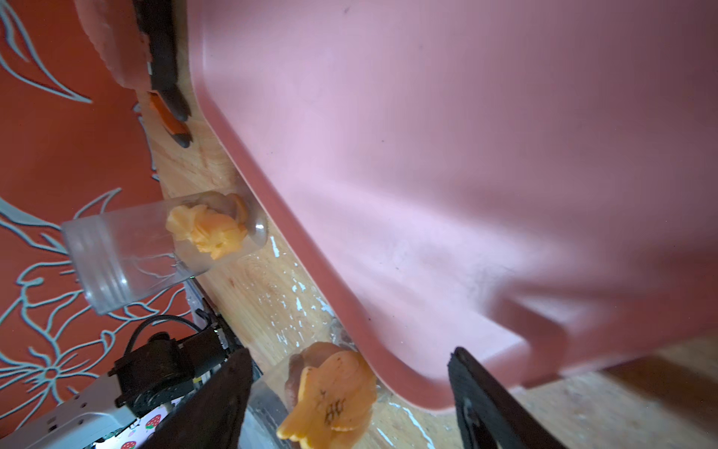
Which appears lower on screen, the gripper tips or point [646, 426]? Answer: point [646, 426]
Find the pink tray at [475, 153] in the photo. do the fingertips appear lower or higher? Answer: lower
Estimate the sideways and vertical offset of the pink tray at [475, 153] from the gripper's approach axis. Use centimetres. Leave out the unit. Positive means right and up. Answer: (4.3, 6.7)
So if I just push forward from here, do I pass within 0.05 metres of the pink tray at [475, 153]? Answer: no
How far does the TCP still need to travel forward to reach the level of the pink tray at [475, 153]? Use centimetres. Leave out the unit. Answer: 2.8
